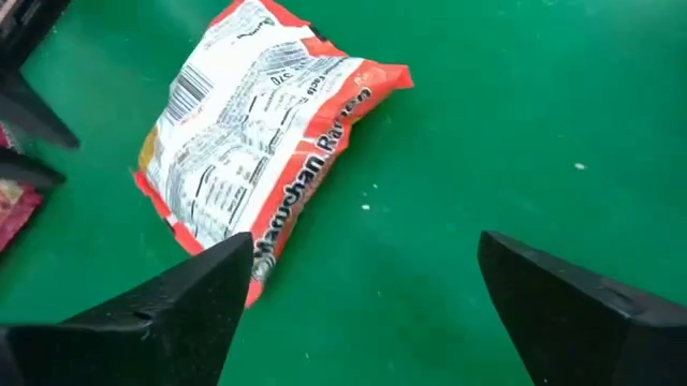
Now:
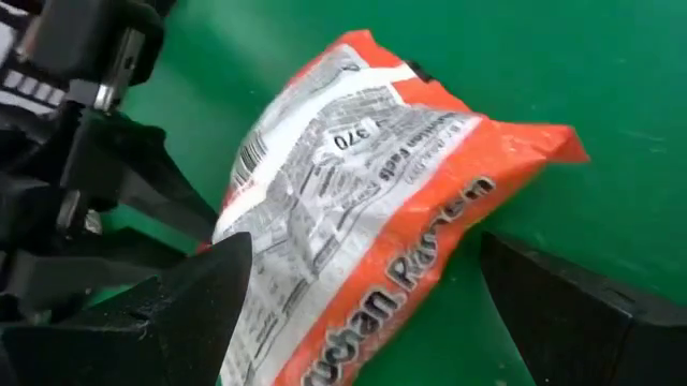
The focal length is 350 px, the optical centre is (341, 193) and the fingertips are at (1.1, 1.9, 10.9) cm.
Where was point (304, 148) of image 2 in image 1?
[249, 84]
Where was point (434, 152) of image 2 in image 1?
[339, 76]
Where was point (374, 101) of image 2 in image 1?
[291, 52]
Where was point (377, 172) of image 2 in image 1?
[305, 90]
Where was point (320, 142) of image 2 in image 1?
[261, 79]
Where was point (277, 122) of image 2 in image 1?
[216, 60]
